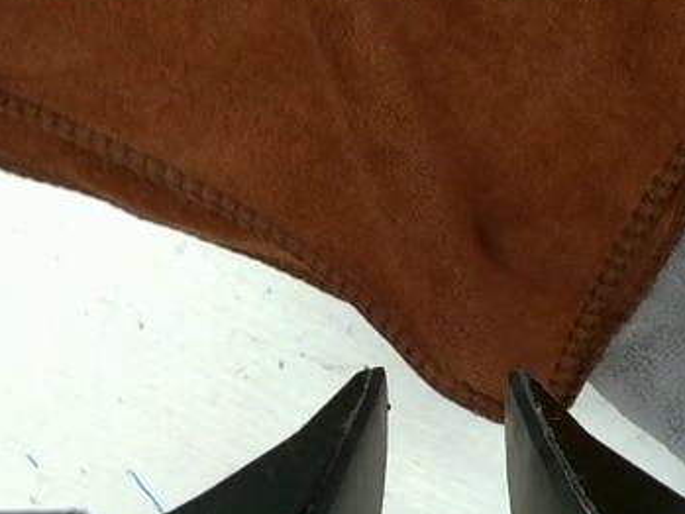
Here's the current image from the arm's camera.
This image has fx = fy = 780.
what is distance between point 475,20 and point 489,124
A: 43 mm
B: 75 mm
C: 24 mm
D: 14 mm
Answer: C: 24 mm
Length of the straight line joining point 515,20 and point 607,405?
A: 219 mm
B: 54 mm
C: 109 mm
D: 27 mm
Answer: C: 109 mm
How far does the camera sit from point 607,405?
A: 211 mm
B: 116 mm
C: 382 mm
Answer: A: 211 mm
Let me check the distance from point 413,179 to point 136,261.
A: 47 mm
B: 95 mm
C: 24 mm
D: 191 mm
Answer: B: 95 mm
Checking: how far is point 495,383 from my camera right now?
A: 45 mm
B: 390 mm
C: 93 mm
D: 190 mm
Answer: D: 190 mm
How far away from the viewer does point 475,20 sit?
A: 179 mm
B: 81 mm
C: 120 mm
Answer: A: 179 mm
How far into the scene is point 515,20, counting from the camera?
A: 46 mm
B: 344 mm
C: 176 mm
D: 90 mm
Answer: C: 176 mm
